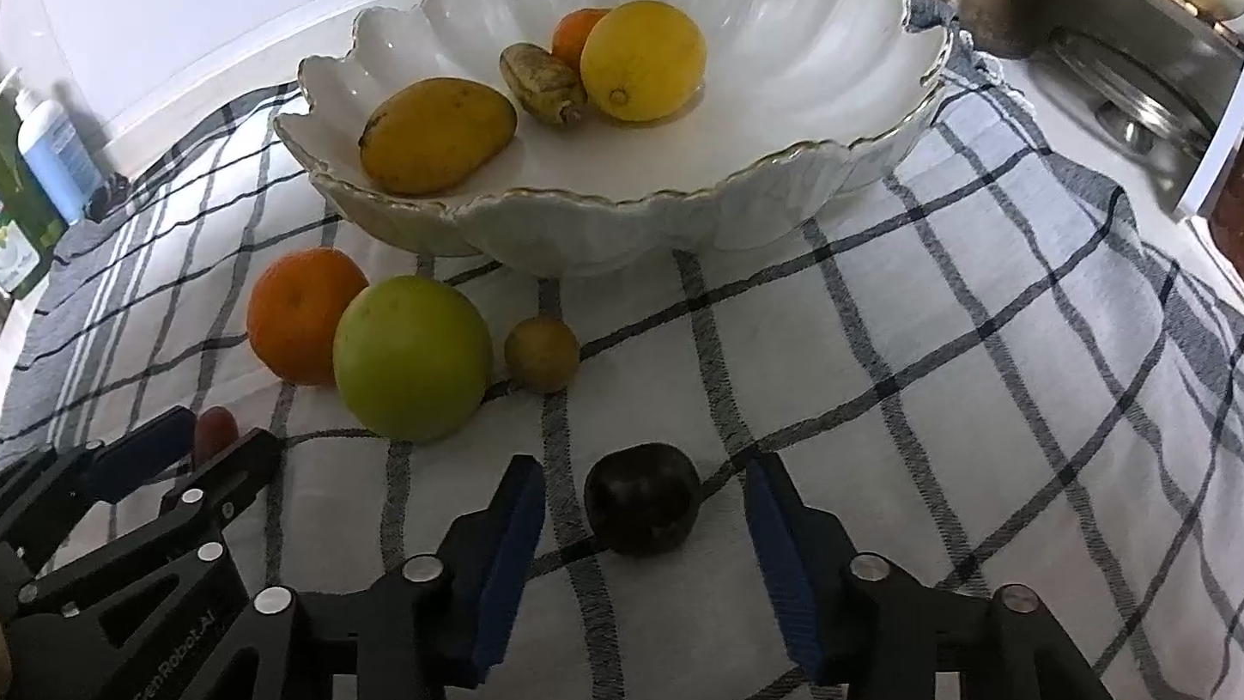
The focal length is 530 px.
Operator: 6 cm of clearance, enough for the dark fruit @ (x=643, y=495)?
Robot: yes
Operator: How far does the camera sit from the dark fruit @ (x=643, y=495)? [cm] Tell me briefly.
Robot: About 12.1 cm.
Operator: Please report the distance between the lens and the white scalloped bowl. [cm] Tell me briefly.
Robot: About 23.4 cm.
